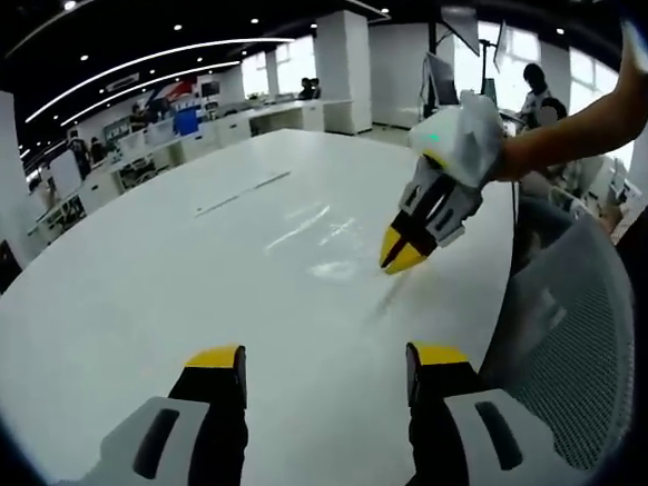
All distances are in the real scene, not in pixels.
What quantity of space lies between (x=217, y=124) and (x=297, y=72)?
387.4cm

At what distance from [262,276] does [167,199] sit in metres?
0.508

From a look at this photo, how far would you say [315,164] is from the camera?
0.692 metres

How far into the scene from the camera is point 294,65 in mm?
4573

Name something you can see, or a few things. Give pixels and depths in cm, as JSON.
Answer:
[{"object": "big white oval table", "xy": [127, 305], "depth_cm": 28.2}]

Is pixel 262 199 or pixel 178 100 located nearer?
pixel 262 199

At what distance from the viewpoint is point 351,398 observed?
0.190 meters

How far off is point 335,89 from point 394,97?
1230mm

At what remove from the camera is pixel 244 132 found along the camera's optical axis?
2.373 meters

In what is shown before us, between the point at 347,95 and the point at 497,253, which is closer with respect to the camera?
the point at 497,253

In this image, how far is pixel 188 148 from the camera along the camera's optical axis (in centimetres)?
195.8

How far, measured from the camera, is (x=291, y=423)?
17.1 centimetres

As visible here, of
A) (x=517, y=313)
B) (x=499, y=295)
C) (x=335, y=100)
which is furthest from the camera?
(x=335, y=100)

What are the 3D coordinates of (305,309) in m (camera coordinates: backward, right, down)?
(-0.282, -0.022, 0.082)

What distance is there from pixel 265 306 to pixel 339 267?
117 millimetres

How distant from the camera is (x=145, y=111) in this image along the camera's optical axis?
3618 mm

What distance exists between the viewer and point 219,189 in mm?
605

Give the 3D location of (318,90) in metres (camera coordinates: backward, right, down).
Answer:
(-3.979, -0.096, -3.015)
